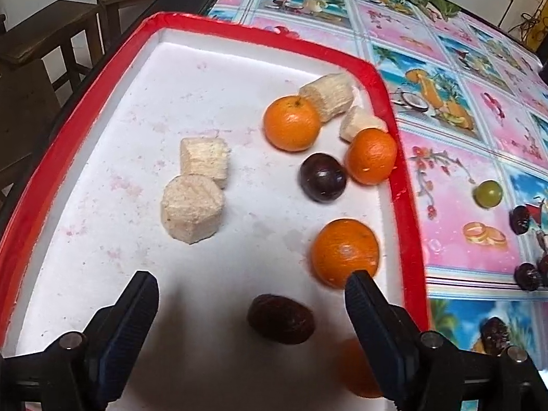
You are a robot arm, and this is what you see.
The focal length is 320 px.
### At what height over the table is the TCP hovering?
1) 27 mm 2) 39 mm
2

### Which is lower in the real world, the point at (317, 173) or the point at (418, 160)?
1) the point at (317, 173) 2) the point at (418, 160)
2

